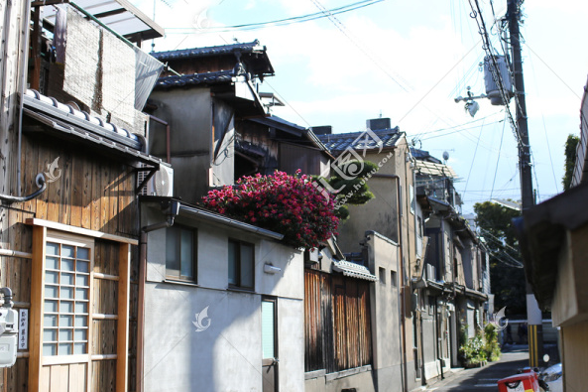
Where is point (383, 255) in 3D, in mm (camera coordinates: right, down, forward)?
(2838, 1887, 22197)

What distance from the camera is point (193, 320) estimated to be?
34.7ft

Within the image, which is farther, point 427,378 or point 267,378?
point 427,378

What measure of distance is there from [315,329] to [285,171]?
5.47 m

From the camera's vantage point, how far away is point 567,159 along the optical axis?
22.7 m

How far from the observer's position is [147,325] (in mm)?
9499

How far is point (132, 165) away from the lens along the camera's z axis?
968 cm

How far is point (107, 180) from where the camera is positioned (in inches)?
360

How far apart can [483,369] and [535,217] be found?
32.1m

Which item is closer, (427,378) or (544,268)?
(544,268)

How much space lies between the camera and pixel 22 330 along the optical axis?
25.1ft

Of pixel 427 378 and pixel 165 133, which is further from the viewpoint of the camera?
pixel 427 378

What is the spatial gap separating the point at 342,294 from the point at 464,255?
27.7 m

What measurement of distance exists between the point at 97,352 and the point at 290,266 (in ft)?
19.6

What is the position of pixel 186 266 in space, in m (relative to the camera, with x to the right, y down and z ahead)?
(-1.60, 1.06, 10.79)

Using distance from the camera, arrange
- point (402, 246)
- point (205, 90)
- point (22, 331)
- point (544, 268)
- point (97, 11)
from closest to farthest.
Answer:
point (544, 268)
point (22, 331)
point (97, 11)
point (205, 90)
point (402, 246)

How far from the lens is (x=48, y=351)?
26.1 ft

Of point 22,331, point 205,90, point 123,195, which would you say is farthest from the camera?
point 205,90

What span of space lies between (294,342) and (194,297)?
159 inches

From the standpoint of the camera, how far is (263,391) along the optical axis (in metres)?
12.5

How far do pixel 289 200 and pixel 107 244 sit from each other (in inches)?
186

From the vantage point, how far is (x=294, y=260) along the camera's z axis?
14447 millimetres

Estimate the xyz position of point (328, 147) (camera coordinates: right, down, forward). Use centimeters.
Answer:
(129, -179, 2581)
